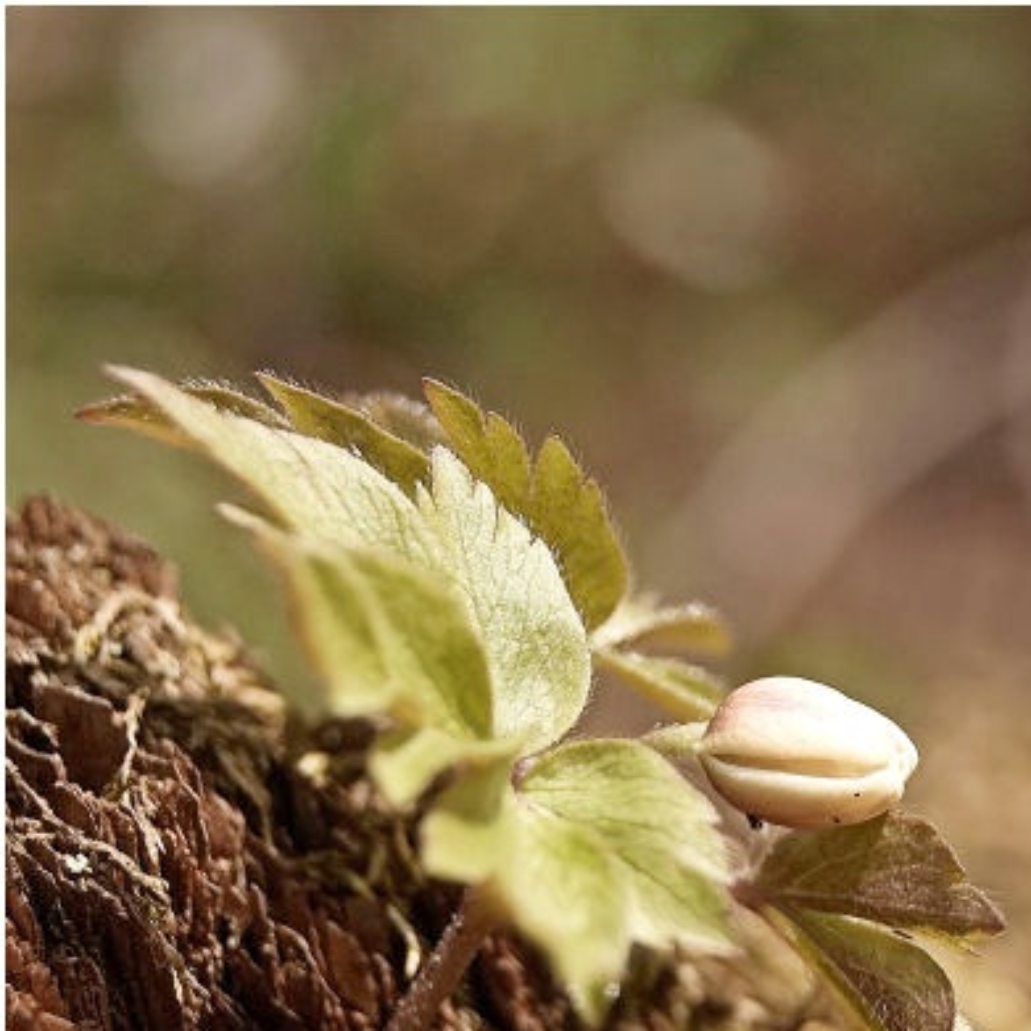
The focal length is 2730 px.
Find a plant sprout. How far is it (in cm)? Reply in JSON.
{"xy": [549, 805], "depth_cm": 13.4}
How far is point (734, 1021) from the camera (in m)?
0.18
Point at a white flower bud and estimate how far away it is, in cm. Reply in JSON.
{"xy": [805, 755], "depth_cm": 14.1}
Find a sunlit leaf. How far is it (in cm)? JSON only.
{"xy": [296, 475], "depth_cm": 13.2}
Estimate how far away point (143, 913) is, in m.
0.14
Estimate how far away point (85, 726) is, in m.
0.15
